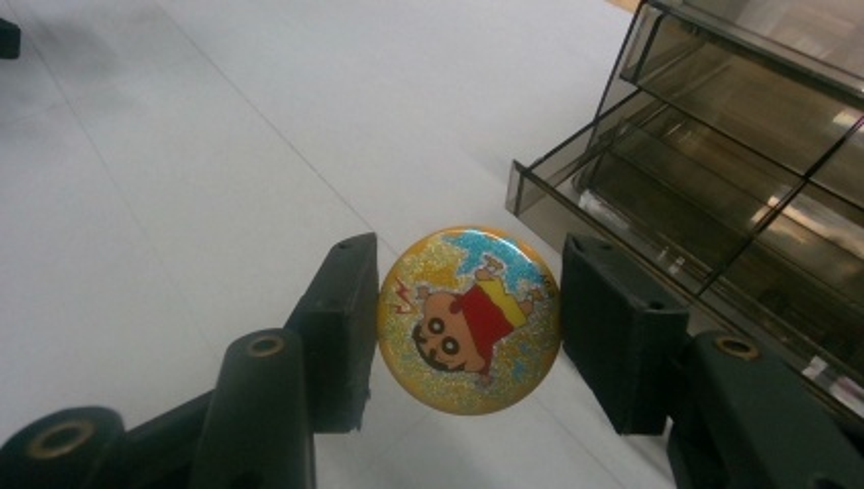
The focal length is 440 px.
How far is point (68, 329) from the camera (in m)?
0.193
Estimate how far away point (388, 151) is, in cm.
26.5
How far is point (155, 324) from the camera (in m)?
0.196
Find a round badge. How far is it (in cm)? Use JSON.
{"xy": [469, 333], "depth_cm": 8.4}
